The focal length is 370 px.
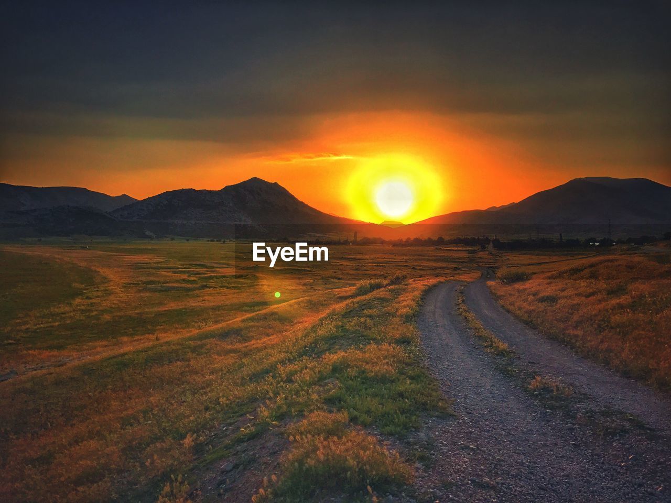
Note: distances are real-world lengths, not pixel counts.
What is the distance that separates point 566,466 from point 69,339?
4192 cm

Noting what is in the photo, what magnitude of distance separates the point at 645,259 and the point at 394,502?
56281 mm

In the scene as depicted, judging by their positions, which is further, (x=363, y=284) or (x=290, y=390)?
(x=363, y=284)

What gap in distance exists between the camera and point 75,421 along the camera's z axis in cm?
1875

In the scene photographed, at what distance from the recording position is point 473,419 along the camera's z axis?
10.8m

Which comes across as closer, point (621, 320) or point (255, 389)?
point (255, 389)

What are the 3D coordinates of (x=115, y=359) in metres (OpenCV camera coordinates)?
(-16.39, 8.01, 27.80)

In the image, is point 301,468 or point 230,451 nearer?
point 301,468

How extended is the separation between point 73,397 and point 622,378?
27.3 m

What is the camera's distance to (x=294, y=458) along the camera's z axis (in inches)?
344

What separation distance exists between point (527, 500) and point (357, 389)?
21.1 ft

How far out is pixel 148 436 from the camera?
47.7 feet

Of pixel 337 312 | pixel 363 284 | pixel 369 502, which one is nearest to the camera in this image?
pixel 369 502

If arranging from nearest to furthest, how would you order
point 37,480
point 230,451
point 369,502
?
point 369,502 → point 230,451 → point 37,480

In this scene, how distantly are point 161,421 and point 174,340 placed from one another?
1740 cm

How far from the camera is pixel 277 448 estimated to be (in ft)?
33.6

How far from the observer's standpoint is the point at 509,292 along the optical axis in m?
41.8

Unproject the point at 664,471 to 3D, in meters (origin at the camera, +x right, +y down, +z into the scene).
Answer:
(6.96, 4.66, 7.91)

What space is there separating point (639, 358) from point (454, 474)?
37.6ft

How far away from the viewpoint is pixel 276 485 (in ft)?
27.1

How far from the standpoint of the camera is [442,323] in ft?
86.8

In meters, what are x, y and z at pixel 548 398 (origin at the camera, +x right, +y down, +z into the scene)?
(6.90, 4.79, 12.13)

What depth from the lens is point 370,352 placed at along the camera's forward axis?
1748 centimetres
